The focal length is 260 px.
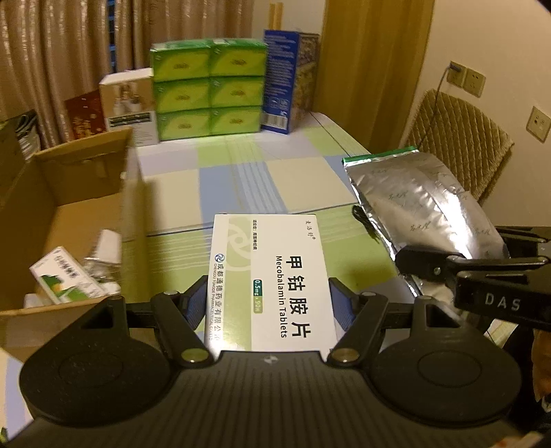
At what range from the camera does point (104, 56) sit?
37.31 inches

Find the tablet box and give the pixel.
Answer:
(271, 275)

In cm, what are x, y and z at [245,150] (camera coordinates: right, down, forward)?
(-6.2, -16.2, 58.8)

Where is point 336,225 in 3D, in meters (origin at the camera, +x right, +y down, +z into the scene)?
(0.112, 0.010, 0.431)

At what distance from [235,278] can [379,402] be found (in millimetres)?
91

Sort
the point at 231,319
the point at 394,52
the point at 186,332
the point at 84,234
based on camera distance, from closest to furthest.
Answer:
1. the point at 186,332
2. the point at 231,319
3. the point at 84,234
4. the point at 394,52

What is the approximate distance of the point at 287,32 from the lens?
0.486 m

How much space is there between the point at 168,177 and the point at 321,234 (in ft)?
1.052

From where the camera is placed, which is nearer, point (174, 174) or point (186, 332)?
point (186, 332)

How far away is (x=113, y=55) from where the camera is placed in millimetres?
987

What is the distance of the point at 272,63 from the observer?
54.4 centimetres

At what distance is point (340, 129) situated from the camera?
739mm

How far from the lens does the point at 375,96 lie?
33.34 inches

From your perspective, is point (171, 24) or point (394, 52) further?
point (171, 24)

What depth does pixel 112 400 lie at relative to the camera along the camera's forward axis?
1.47 inches

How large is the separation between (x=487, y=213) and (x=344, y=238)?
72.5cm

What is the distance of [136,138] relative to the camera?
1.826 feet

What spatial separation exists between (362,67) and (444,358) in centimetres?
94.0

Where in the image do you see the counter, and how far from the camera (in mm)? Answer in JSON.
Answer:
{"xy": [240, 179], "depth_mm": 502}
